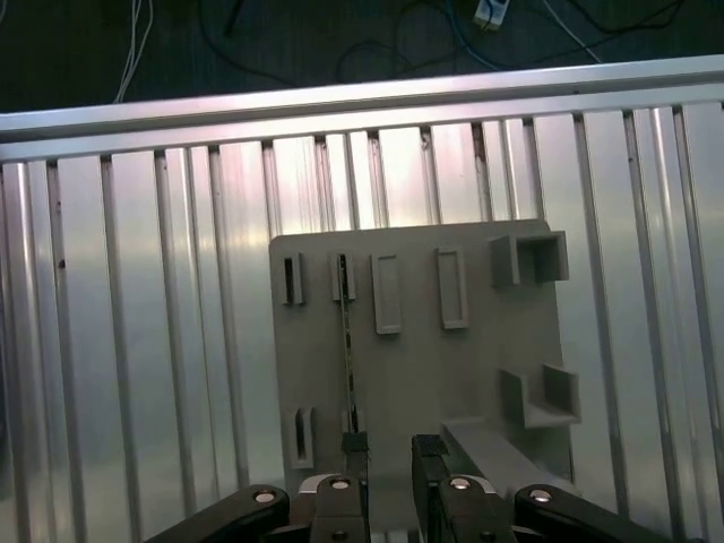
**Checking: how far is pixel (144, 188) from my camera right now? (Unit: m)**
About 0.33 meters from the camera.

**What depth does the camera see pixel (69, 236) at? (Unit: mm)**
326 millimeters from the camera.

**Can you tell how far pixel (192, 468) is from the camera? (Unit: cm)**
Roughly 32 centimeters from the viewpoint.

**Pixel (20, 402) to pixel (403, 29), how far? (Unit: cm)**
Around 119 centimeters, point to point.

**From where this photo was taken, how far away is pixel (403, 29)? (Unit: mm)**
That's 1180 millimeters.

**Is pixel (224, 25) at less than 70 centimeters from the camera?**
no

